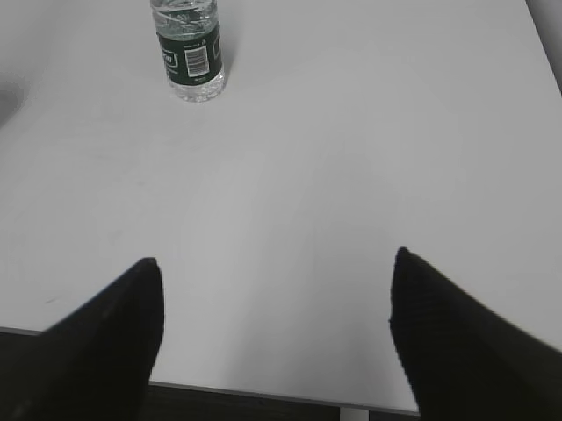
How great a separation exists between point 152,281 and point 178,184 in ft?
0.98

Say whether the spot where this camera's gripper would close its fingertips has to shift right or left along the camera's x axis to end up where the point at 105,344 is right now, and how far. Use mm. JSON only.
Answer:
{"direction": "left", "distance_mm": 33}

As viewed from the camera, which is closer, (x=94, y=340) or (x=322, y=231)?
(x=94, y=340)

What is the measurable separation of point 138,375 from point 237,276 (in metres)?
0.25

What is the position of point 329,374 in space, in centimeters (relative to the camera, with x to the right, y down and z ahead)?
(3.3, 12.9, 30.8)

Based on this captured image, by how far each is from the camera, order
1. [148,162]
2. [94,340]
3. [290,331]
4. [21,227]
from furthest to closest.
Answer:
[148,162] → [21,227] → [290,331] → [94,340]

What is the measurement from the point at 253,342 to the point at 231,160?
0.573 feet

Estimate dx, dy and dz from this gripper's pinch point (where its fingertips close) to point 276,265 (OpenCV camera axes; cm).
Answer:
(-0.4, 3.3, 23.3)

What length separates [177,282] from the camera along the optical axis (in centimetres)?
34.3

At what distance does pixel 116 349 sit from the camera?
0.09 metres

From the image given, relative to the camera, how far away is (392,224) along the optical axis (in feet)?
1.24

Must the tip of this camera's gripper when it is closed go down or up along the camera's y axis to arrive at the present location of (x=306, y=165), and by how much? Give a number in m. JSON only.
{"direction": "up", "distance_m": 0.054}

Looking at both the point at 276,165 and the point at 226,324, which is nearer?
the point at 226,324

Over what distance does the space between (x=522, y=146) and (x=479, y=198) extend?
8.8 cm

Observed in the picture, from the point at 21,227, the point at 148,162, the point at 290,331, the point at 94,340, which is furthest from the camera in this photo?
the point at 148,162

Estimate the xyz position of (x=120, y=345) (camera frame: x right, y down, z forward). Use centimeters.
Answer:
(-3.4, 3.2, 9.1)

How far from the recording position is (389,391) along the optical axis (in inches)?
11.94

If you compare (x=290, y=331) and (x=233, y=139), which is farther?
(x=233, y=139)

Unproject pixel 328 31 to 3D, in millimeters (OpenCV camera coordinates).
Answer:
(57, -202, 536)

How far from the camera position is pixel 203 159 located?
416 millimetres

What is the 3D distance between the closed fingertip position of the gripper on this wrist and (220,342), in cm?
21.9

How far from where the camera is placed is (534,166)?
422mm

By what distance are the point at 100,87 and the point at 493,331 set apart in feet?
1.55

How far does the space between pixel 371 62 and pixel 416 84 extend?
59 mm

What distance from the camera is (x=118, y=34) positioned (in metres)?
0.52

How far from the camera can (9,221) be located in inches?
14.56

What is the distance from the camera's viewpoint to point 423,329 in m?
0.10
